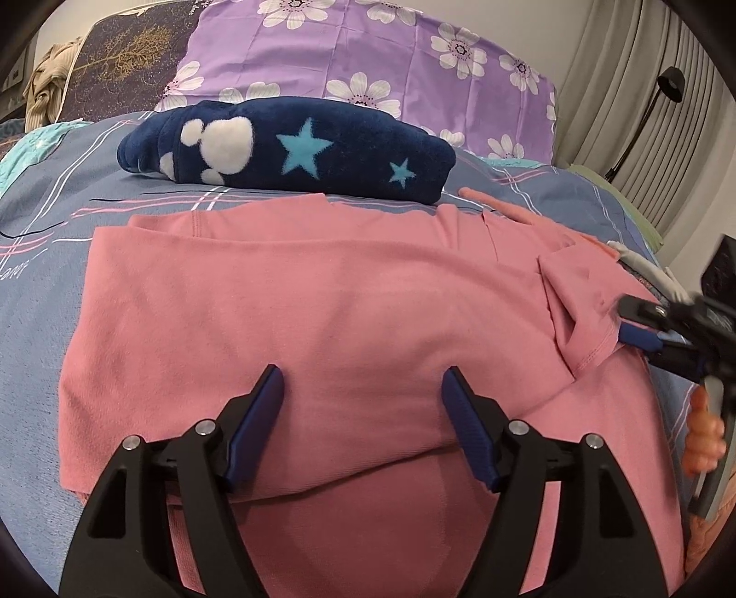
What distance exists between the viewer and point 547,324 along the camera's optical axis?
15.1 centimetres

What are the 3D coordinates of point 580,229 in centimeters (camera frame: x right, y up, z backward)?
(51.6, 16.6, -51.5)

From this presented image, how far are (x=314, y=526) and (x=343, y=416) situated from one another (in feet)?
0.145

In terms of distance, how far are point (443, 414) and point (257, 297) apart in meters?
0.100

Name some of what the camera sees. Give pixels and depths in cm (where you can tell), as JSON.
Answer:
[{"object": "pink garment", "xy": [322, 313], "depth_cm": 13.3}, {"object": "folded navy fleece garment", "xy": [285, 147], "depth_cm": 22.9}, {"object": "purple flowered pillow", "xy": [368, 55], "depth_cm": 63.5}, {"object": "blue bedsheet", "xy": [42, 239]}, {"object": "sleeve hem", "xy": [584, 331], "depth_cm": 12.9}]

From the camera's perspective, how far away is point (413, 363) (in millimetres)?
122

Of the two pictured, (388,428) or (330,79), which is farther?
(330,79)

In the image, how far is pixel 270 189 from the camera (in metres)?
0.253

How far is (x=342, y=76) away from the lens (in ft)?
2.123

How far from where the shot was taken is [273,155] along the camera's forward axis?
23.2 cm

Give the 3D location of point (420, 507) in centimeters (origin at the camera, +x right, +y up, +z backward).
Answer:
(2.1, -7.6, -8.2)

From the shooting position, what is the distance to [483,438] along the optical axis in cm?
7.1

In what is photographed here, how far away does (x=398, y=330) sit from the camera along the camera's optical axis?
0.132 meters

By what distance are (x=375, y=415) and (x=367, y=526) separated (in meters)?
0.044

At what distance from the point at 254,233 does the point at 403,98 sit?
0.832 m

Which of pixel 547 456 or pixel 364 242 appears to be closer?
pixel 547 456

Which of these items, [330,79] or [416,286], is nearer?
[416,286]

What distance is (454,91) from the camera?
2.445ft
